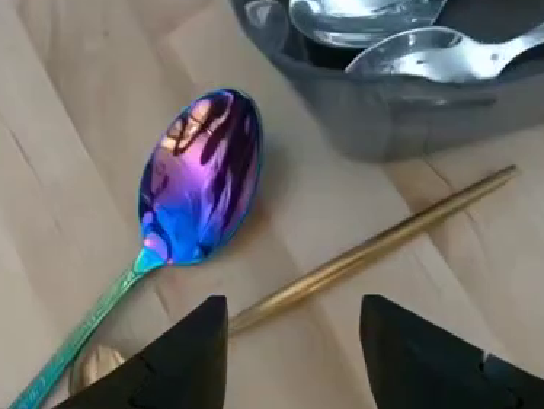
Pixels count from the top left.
**What's the left-right and up-down distance between where the gripper is pointing and the dark grey tray at x=392, y=118 (mm)? Tell me briefly.**
Just 31 millimeters right and 37 millimeters up.

**What's the left-right and up-down distance between where the gripper is pointing and the silver spoon at x=432, y=53 (mm)? Tell me briefly.**
Just 43 millimeters right and 56 millimeters up.

**What's the left-right and up-down distance between where the gripper is pointing and the teal-handled spoon at x=200, y=176 (mm)? Tell me briefly.**
Just 28 millimeters left and 19 millimeters up.

